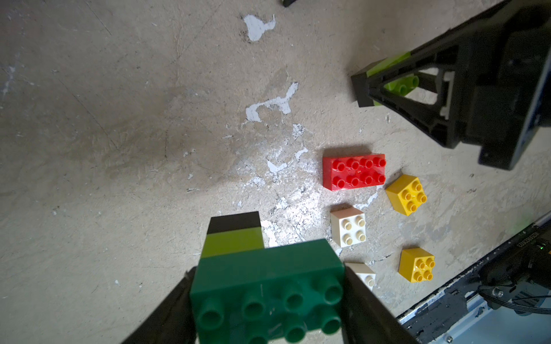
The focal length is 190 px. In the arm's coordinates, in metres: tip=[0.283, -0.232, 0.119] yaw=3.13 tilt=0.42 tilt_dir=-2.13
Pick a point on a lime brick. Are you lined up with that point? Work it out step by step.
Lime brick: pixel (232, 246)
Spot straight below the gripper: (273, 278)
Offset right in the image ≈ -0.019 m
Offset up in the image ≈ 0.014 m
Image right, in the arm's axes = (cos(yaw), sin(yaw)) = (cos(3.13), sin(3.13)) = (-1.000, 0.012)
Image up, in the arm's axes = (-sin(yaw), cos(yaw)) = (-0.012, -1.000)
Move = offset right * image right + offset up * image up = -0.019 * (-1.000, 0.012) + 0.014 * (-0.012, -1.000) = (0.019, -0.014) m
Target = tip + move = (0.283, -0.232) + (0.019, -0.014) = (0.302, -0.246) m
Distance to move = sqrt(0.019^2 + (-0.014)^2) = 0.024 m
Lined up (within 0.02 m)? 0.024 >= 0.02, so no
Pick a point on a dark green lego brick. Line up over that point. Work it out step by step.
Dark green lego brick: pixel (265, 268)
Spot straight below the gripper: (273, 278)
Offset right in the image ≈ -0.006 m
Offset up in the image ≈ 0.013 m
Image right, in the arm's axes = (cos(yaw), sin(yaw)) = (cos(3.13), sin(3.13)) = (-1.000, 0.012)
Image up, in the arm's axes = (-sin(yaw), cos(yaw)) = (-0.012, -1.000)
Move = offset right * image right + offset up * image up = -0.006 * (-1.000, 0.012) + 0.013 * (-0.012, -1.000) = (0.006, -0.013) m
Target = tip + move = (0.283, -0.232) + (0.006, -0.013) = (0.289, -0.245) m
Distance to move = sqrt(0.006^2 + (-0.013)^2) = 0.014 m
Already lined up (within 0.02 m)? 0.014 < 0.02, so yes
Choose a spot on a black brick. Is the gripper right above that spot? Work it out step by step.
Black brick: pixel (234, 223)
Spot straight below the gripper: (273, 278)
Offset right in the image ≈ -0.017 m
Offset up in the image ≈ 0.017 m
Image right, in the arm's axes = (cos(yaw), sin(yaw)) = (cos(3.13), sin(3.13)) = (-1.000, 0.012)
Image up, in the arm's axes = (-sin(yaw), cos(yaw)) = (-0.012, -1.000)
Move = offset right * image right + offset up * image up = -0.017 * (-1.000, 0.012) + 0.017 * (-0.012, -1.000) = (0.017, -0.017) m
Target = tip + move = (0.283, -0.232) + (0.017, -0.017) = (0.300, -0.249) m
Distance to move = sqrt(0.017^2 + (-0.017)^2) = 0.024 m
Lined up (within 0.02 m)? 0.024 >= 0.02, so no
